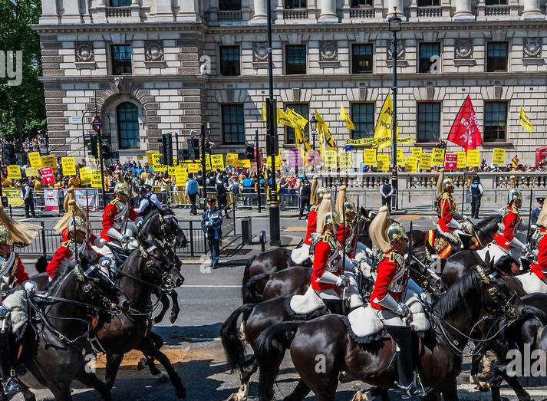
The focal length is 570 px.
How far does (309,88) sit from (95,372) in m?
31.2

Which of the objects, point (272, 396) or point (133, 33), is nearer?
point (272, 396)

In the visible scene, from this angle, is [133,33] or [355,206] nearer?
[355,206]

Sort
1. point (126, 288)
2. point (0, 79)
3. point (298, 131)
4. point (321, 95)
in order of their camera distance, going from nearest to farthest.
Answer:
point (126, 288)
point (298, 131)
point (321, 95)
point (0, 79)

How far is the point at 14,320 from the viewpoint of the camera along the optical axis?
300 inches

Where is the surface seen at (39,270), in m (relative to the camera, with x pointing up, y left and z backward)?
(-1.34, 4.44, -11.39)

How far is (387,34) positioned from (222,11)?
11.2m

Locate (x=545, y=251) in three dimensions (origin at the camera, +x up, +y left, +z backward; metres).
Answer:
(-0.90, -4.78, -9.73)

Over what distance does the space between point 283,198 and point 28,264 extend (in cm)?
1312

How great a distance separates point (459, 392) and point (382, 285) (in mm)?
3263

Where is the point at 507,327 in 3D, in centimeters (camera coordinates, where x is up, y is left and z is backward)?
(-178, -330, -783)

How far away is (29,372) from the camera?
7986 millimetres

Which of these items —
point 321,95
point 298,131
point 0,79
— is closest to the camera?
point 298,131

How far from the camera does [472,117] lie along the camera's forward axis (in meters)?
29.5

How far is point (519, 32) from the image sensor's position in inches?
1435

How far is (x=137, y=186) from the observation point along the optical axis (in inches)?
1007

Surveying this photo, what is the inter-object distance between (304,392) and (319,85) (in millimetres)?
33206

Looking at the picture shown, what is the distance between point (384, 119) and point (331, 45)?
966 cm

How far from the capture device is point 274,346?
767 centimetres

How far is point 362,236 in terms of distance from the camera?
1215 cm

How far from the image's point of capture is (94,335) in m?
8.54

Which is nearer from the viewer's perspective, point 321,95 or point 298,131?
point 298,131

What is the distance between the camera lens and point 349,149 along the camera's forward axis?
3814 centimetres
